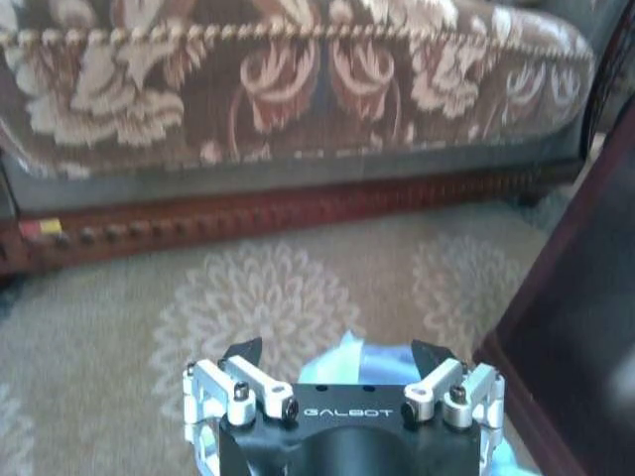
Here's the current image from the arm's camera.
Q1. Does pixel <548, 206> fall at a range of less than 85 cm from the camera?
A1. No.

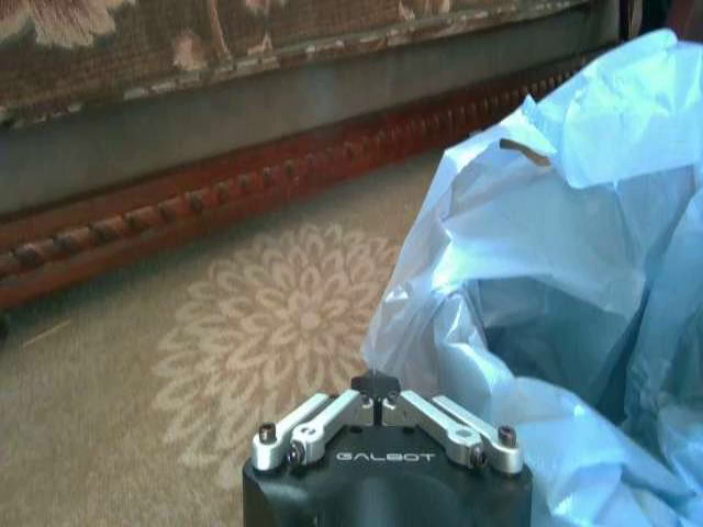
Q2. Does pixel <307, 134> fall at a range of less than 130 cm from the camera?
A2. Yes.

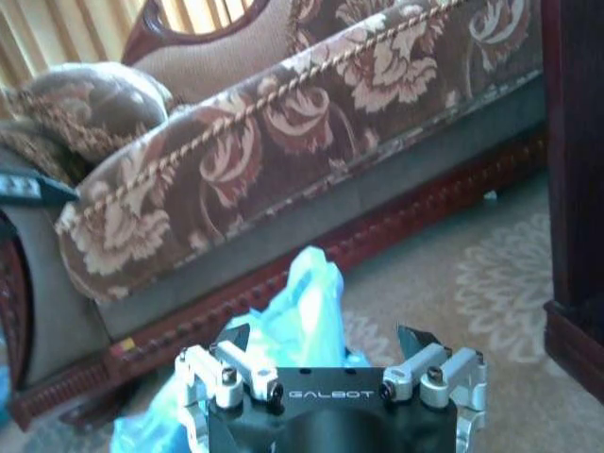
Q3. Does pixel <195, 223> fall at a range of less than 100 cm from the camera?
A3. Yes.

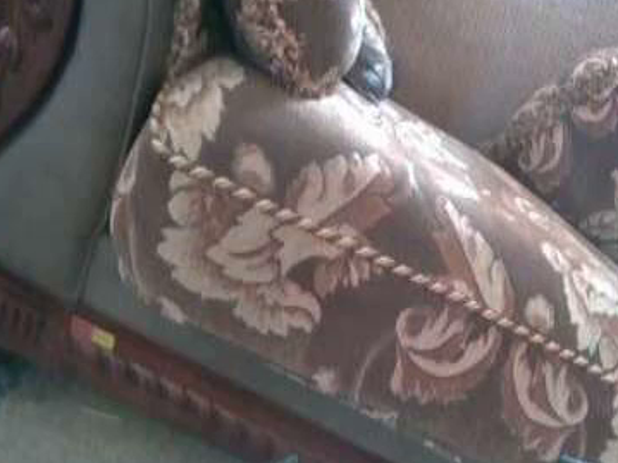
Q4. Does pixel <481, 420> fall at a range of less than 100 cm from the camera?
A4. Yes.

